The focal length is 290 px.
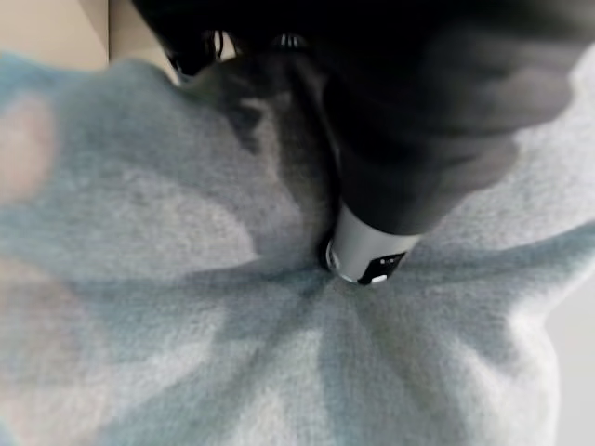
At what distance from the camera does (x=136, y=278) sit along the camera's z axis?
0.291 ft

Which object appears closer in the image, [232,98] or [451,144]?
[451,144]

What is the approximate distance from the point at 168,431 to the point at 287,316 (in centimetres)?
4.6

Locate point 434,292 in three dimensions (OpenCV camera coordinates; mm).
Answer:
(42, 17, 93)

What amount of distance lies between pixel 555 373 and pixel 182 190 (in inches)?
5.00

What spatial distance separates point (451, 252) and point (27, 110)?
13.2 cm

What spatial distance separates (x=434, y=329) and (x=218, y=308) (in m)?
0.07

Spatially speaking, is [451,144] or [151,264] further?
[151,264]

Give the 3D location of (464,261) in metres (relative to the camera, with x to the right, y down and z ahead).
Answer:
(0.050, 0.007, 0.091)

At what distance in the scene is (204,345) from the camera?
8.5cm

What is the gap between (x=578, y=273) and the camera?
3.44 inches

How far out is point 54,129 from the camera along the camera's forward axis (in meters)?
0.08

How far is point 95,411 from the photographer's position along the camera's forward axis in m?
0.08

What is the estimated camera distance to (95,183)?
8.5 centimetres

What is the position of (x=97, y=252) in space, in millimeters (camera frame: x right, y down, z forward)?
(-61, 4, 87)

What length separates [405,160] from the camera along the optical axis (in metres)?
0.06

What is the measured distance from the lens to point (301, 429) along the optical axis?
0.279 ft

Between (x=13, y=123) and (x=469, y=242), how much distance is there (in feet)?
0.45

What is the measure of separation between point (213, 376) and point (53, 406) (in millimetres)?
43

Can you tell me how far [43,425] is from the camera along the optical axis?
77 mm
